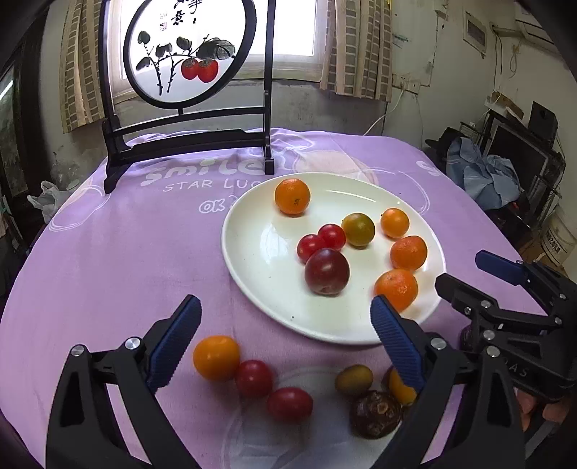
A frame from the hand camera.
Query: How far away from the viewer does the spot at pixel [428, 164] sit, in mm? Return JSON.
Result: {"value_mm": 459}
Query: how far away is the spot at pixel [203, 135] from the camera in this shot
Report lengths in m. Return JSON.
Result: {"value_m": 0.390}
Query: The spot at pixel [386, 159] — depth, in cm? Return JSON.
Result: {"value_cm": 44.2}
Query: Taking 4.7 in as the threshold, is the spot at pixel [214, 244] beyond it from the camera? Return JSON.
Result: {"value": true}
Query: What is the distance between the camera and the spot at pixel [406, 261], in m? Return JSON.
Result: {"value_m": 0.211}
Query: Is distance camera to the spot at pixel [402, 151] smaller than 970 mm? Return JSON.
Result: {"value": true}
